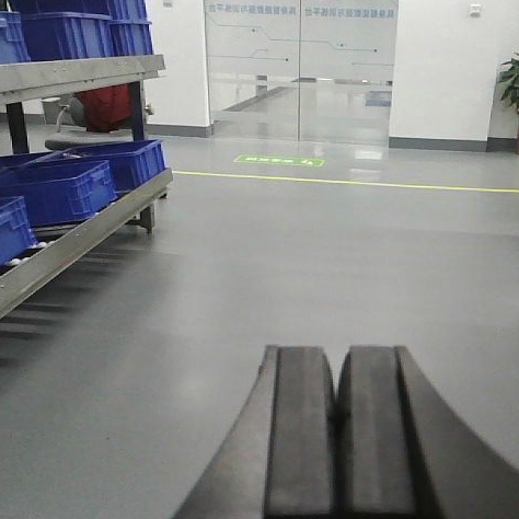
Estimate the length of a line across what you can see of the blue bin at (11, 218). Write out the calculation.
Real span ≈ 18.9 cm
Edges: (11, 197), (11, 258)
Span in pixels = 258 − 197 = 61 px
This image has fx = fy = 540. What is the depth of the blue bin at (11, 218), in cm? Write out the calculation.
Distance from the camera = focal length × real span ÷ span in pixels = 540 × 18.9 ÷ 61 = 167.3 cm
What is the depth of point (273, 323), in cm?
200.4
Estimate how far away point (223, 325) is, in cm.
197.8
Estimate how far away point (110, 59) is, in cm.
200.5
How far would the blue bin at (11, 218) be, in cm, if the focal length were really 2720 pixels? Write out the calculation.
Distance from the camera = focal length × real span ÷ span in pixels = 2720 × 18.9 ÷ 61 = 842.8 cm
